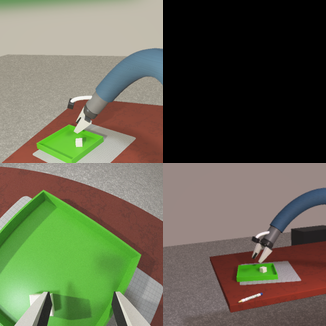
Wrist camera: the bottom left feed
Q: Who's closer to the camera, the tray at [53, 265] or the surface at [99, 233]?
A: The tray at [53, 265].
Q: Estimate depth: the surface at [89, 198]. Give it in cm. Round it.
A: Approximately 20 centimeters.
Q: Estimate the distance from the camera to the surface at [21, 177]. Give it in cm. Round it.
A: Approximately 20 centimeters.
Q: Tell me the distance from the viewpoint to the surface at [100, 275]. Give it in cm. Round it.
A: Approximately 15 centimeters.
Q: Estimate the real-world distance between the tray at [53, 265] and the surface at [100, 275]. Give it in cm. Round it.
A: Approximately 7 centimeters.
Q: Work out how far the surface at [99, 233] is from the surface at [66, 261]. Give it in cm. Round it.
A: Approximately 6 centimeters.
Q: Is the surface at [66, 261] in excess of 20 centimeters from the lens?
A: No.
